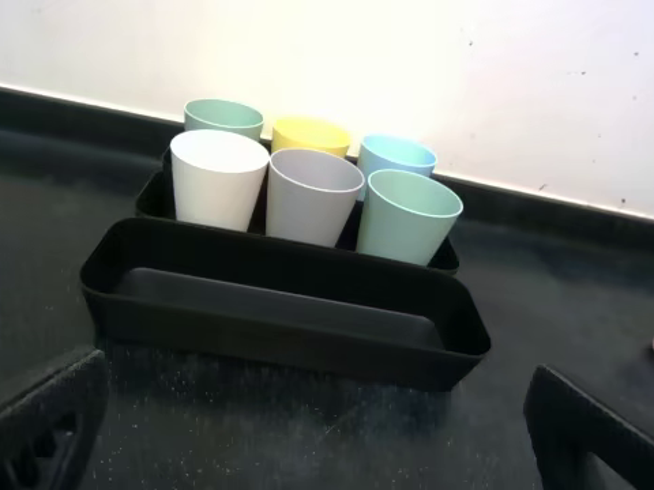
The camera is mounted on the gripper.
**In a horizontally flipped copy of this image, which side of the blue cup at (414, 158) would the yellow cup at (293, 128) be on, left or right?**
right

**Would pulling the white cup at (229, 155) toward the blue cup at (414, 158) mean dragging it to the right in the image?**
yes

